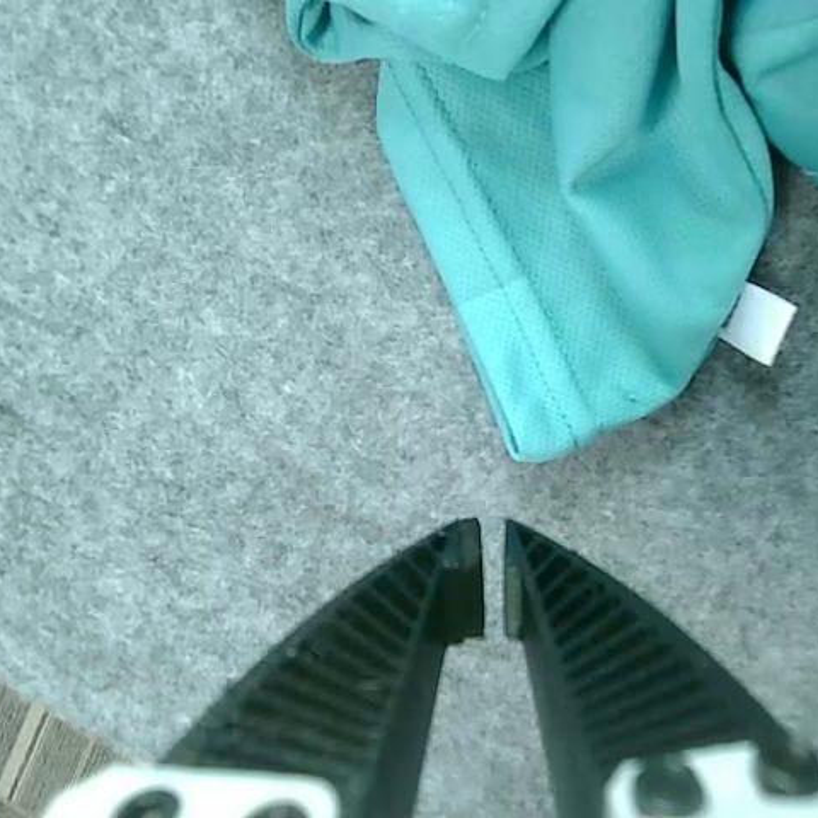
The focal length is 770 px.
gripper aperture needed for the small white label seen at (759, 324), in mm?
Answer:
12 millimeters.
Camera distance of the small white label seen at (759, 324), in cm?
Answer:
16 centimeters.
